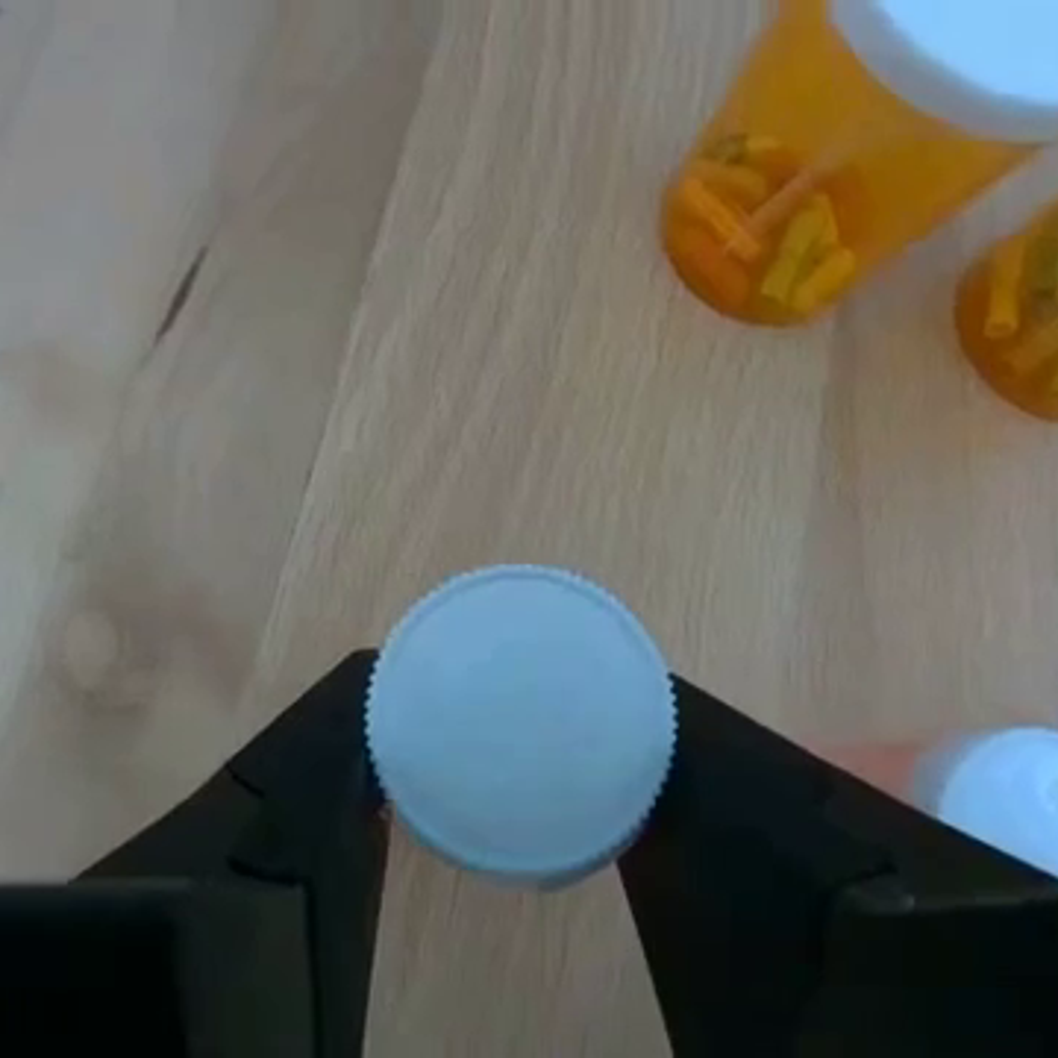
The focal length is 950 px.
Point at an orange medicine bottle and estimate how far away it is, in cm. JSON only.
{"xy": [897, 92], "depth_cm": 11.6}
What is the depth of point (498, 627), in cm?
8.4
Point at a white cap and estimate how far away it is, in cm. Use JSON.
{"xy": [524, 709], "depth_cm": 8.2}
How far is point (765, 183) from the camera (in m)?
0.151
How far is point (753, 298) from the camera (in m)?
0.170
